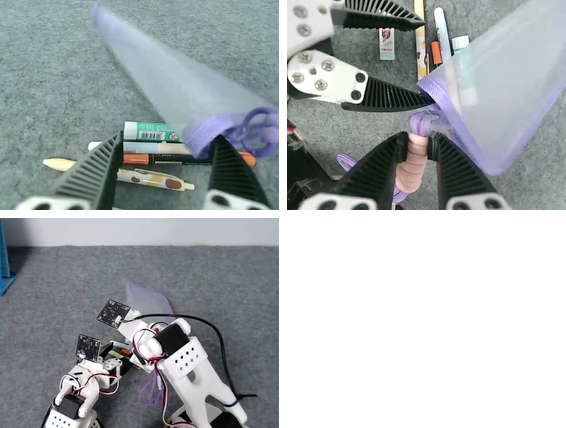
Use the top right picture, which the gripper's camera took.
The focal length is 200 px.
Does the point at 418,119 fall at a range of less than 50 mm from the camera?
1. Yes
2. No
2
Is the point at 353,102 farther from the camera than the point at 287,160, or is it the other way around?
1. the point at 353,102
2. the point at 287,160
2
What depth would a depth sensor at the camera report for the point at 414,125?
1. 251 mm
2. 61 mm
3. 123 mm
3
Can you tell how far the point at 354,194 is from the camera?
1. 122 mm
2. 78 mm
2
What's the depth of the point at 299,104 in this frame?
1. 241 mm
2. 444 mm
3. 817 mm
1
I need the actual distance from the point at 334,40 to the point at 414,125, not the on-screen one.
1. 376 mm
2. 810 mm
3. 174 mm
3
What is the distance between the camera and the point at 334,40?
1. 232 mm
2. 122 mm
1
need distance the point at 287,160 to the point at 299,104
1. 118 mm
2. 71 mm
2
